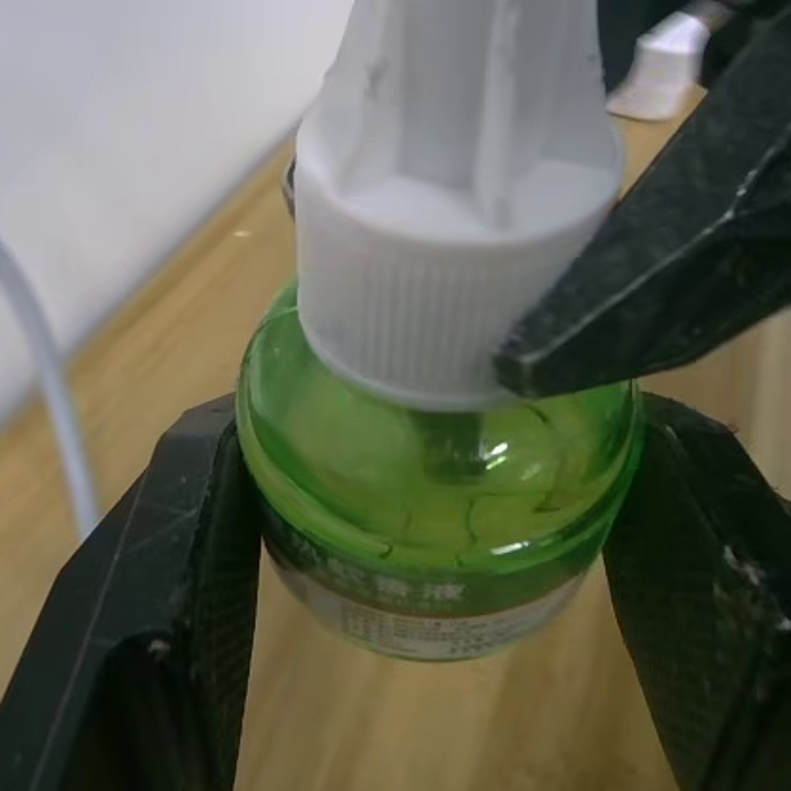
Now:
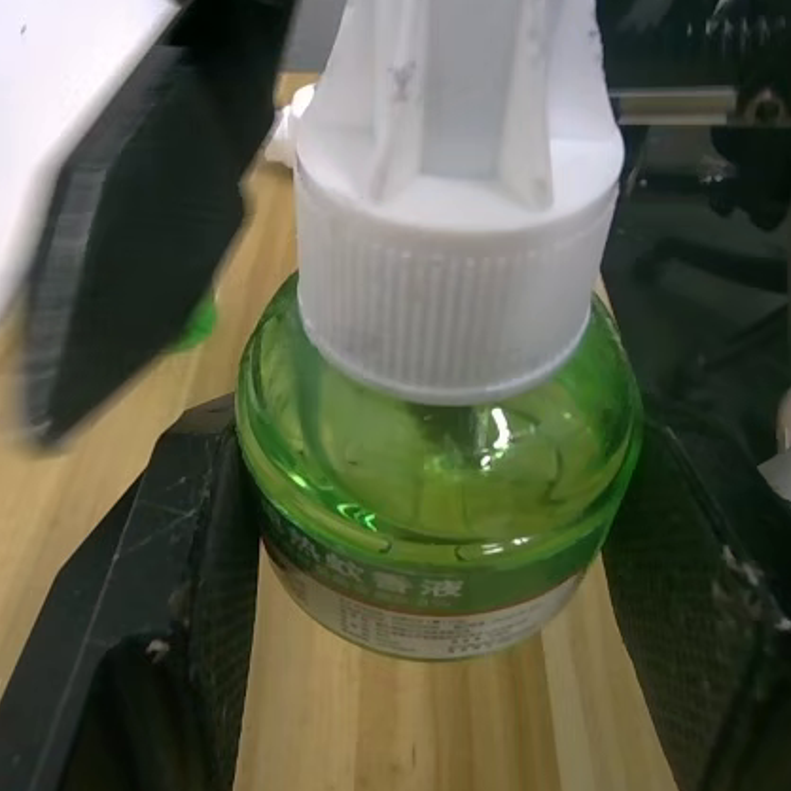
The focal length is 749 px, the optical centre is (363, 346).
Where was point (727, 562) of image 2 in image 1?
on the gripper
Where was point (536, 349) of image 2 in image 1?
moved
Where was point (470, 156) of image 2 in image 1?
moved
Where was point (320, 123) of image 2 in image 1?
moved
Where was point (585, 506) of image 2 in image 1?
on the gripper
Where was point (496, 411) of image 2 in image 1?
moved
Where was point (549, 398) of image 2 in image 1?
moved
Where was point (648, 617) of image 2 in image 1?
on the gripper
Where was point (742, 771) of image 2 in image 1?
on the gripper
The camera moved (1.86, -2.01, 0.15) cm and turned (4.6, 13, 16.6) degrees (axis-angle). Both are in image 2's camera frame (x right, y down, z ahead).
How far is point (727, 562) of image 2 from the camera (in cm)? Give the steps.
In image 1: it moves with the camera, so can't triangulate
Depth: about 6.0 cm
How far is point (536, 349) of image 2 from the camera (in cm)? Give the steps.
In image 1: it moved, so can't triangulate
Depth: about 5.9 cm
